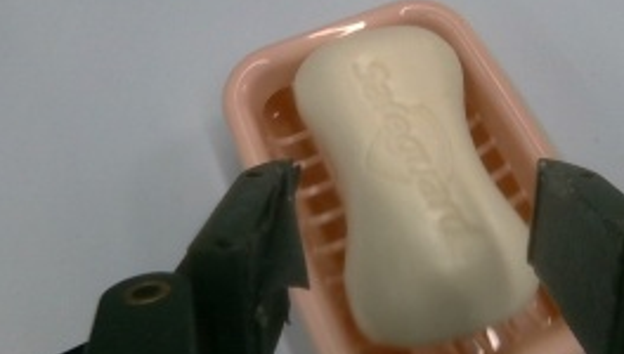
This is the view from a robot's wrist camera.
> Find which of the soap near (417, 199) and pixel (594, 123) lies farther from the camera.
Pixel (594, 123)
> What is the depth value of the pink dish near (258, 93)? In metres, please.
Roughly 0.164 metres
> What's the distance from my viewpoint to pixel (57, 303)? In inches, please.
Roughly 6.8 inches
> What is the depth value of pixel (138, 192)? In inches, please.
Roughly 7.2 inches
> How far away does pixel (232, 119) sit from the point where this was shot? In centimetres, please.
Roughly 15.6 centimetres
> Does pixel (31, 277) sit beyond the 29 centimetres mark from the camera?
No
